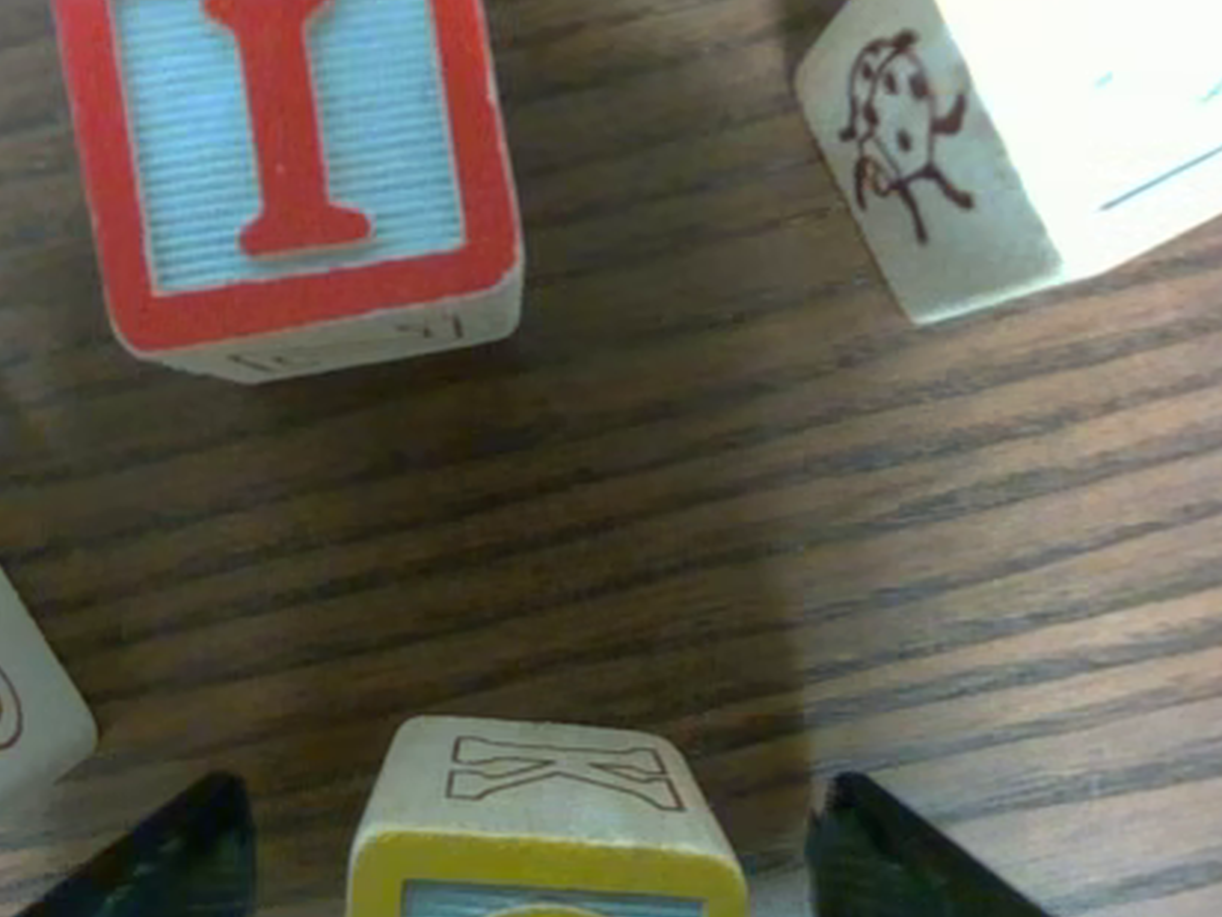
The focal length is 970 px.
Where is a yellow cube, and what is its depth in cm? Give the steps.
Position in the image: (550, 897)
Edges: (351, 869), (737, 869)
Apparent size = 737 − 351 = 386 px
Physical size ≈ 2.8 cm
Depth = focal length × physical size ÷ apparent size = 970 × 2.8 ÷ 386 = 7.0 cm
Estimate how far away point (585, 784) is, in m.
0.08
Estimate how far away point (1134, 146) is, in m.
0.07
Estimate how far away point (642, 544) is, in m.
0.10
